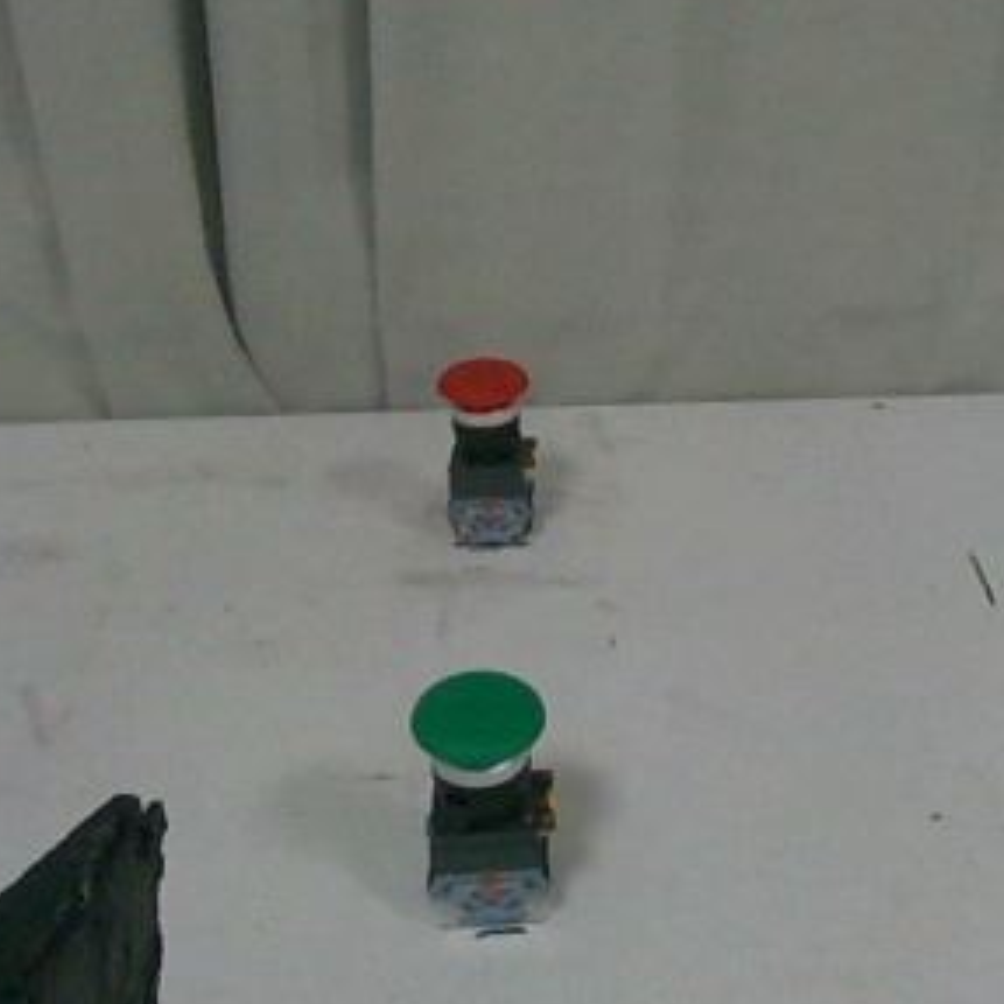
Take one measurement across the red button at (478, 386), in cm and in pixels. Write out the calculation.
True size ≈ 3.6 cm
Edges: (439, 386), (526, 386)
Size in the image = 526 - 439 = 87 px
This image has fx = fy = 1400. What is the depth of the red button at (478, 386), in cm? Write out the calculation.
Depth = focal length · true size / size in the image = 1400 · 3.6 / 87 = 57.9 cm
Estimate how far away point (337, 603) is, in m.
0.580
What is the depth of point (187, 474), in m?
0.675
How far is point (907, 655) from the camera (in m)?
0.540
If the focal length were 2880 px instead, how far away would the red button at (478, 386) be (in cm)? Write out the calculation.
Depth = focal length · true size / size in the image = 2880 · 3.6 / 87 = 119.2 cm
